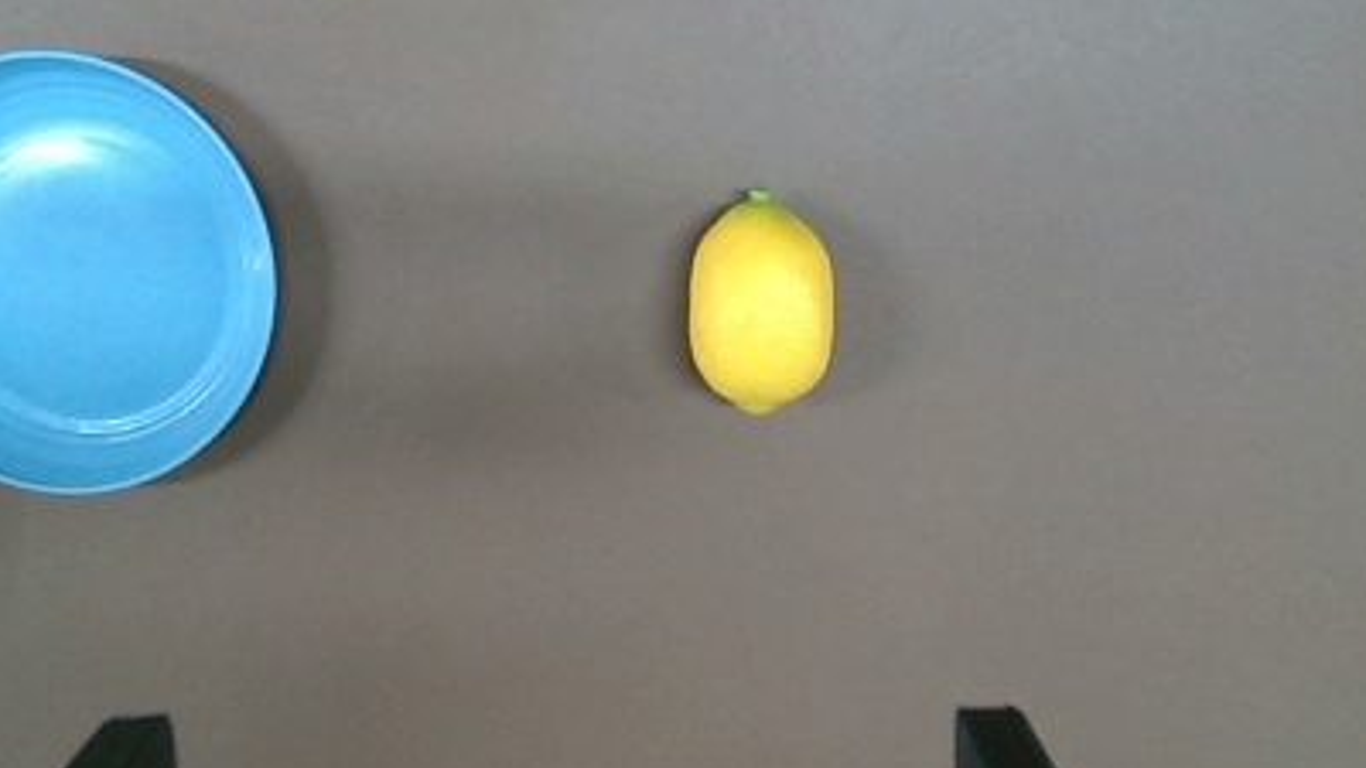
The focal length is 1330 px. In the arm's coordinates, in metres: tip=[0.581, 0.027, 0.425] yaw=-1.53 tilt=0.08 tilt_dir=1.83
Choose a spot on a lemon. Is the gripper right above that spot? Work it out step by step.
Lemon: at (759, 291)
Where the gripper would land: (694, 267)
Offset right in the picture ≈ 0.027 m
Offset up in the picture ≈ -0.006 m
Picture right, in the arm's axes = (cos(yaw), sin(yaw)) = (cos(-1.53), sin(-1.53)) = (0.041, -0.999)
Picture up, in the arm's axes = (-sin(yaw), cos(yaw)) = (0.999, 0.041)
Move = offset right × picture right + offset up × picture up = 0.027 × (0.041, -0.999) + (-0.006) × (0.999, 0.041) = (-0.005, -0.027) m
New position = tip + move = (0.581, 0.027) + (-0.005, -0.027) = (0.576, 0.000) m
Length of the move = √((-0.005)² + (-0.027)²) = 0.027 m
Lined up (within 0.02 m)? 0.027 ≥ 0.02, so no
